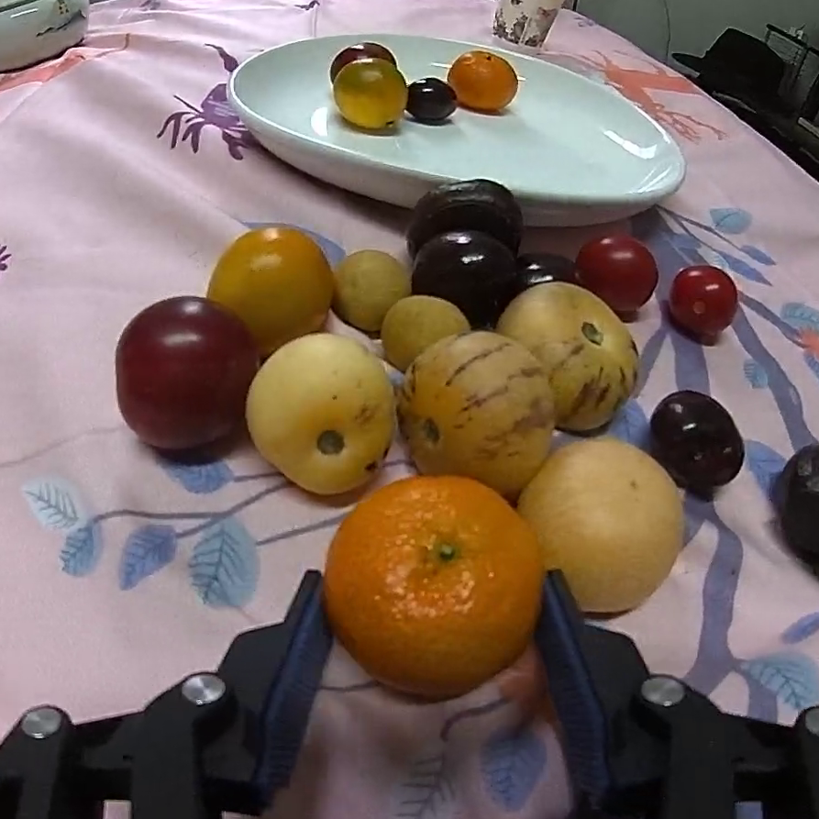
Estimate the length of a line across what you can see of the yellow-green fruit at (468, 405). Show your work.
True span: about 3.8 cm
Endpoints: (400, 387), (553, 428)
Apparent span = sqrt((553 - 400)^2 + (428 - 387)^2) = 158 px
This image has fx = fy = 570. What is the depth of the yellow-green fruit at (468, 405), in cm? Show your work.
Distance from the camera = focal length * true span / apparent span = 570 * 3.8 / 158 = 13.7 cm
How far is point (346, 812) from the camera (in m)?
0.089
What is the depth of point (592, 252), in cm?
20.4
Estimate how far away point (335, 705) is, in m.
0.110
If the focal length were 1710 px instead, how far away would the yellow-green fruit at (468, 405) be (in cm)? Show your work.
Distance from the camera = focal length * true span / apparent span = 1710 * 3.8 / 158 = 41.1 cm
